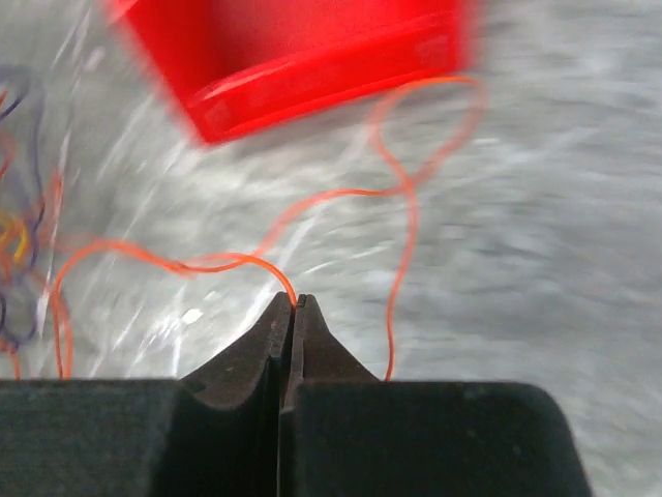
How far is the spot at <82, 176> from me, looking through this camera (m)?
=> 0.233 metres
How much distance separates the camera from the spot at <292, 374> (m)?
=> 0.081 metres
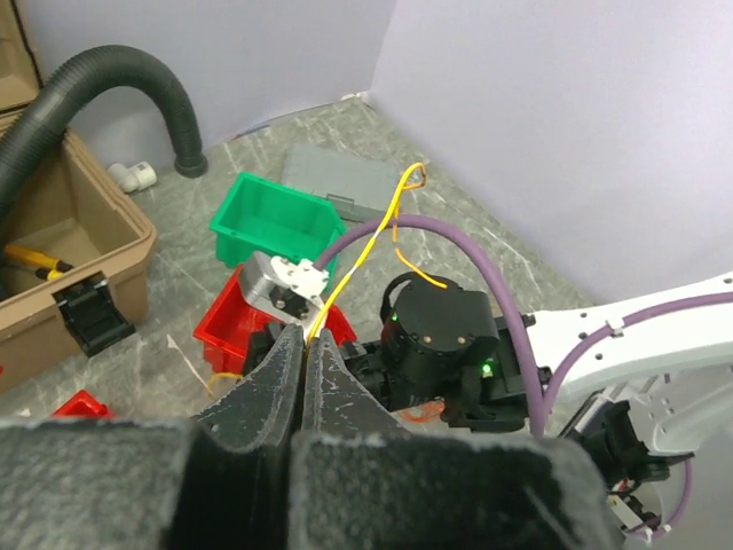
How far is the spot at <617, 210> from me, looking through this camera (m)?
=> 0.813 metres
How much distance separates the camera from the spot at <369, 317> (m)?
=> 0.732 metres
